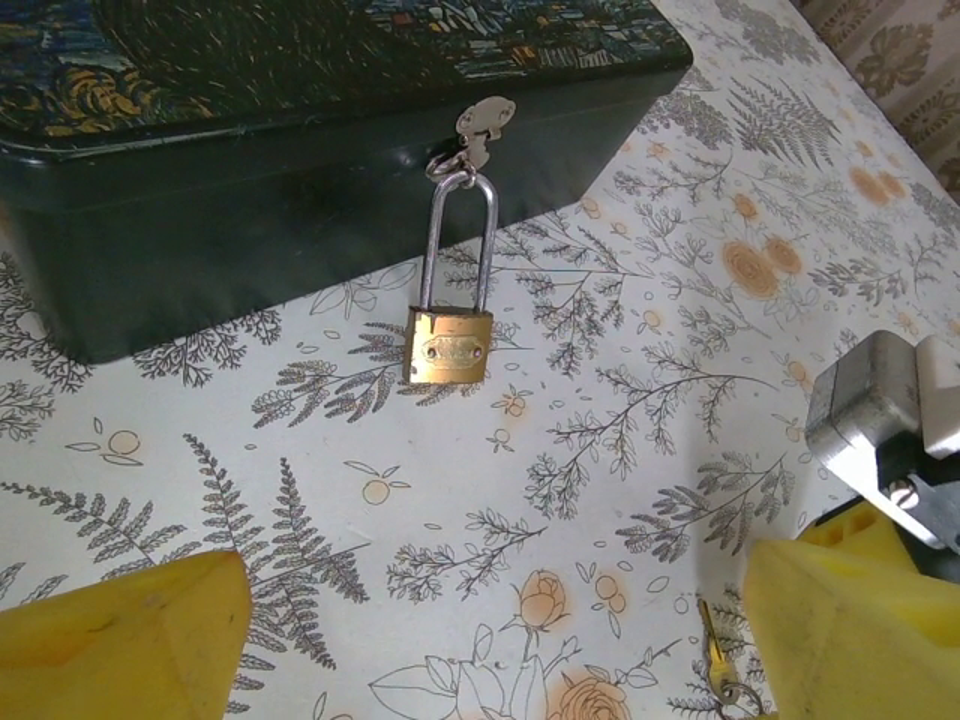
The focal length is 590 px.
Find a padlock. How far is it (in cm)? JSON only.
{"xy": [447, 338], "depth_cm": 20.1}
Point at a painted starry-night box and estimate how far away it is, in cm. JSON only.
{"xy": [215, 161], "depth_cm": 12.7}
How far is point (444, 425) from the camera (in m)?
0.209
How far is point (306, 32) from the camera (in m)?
0.147
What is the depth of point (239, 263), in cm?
16.8
